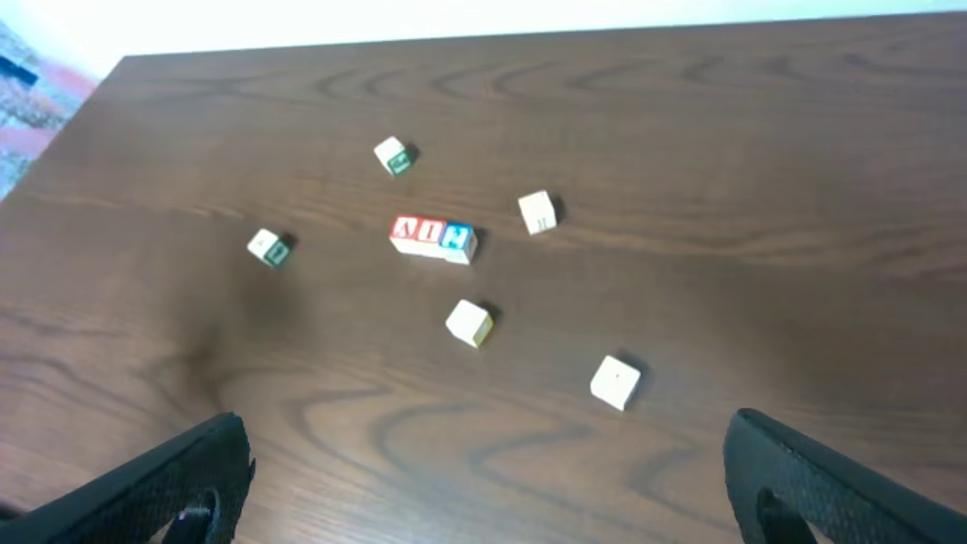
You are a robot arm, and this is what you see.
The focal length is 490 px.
(1) Need depth of the large pale cube @ column 615, row 378 from the camera. Use cm. Round it.
Solution: 41 cm
(2) In the real world, how wide is the large pale cube @ column 615, row 378, in cm? Round it.
Solution: 3 cm
